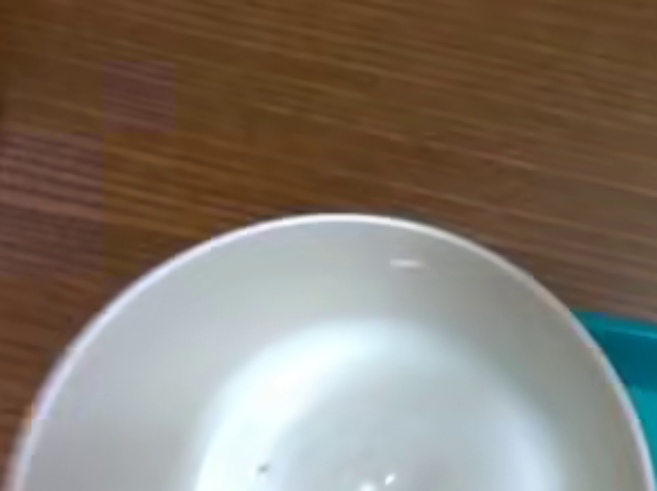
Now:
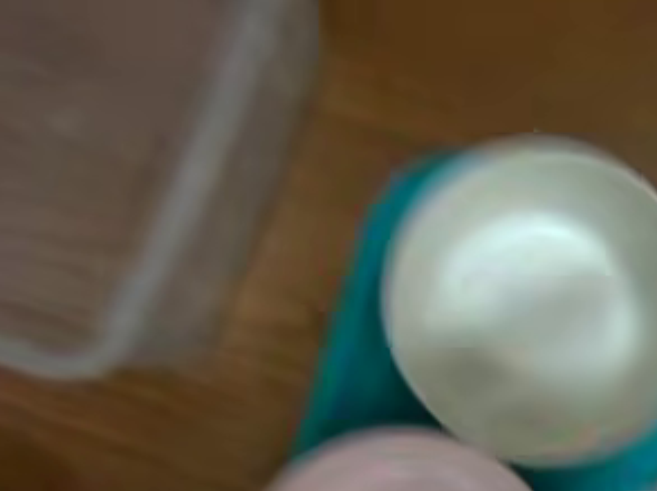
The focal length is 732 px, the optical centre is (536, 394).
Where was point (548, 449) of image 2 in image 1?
out of view
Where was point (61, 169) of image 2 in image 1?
out of view
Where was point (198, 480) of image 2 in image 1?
out of view
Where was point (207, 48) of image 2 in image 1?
out of view
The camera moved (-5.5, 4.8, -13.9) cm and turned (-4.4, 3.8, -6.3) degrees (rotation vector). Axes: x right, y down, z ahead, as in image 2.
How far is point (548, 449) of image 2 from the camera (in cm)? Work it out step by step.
Same point in image 1: out of view, so can't triangulate
Depth by eye: about 27.2 cm
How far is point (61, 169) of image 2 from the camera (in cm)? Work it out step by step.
Same point in image 1: out of view, so can't triangulate
Depth by eye: about 30.6 cm
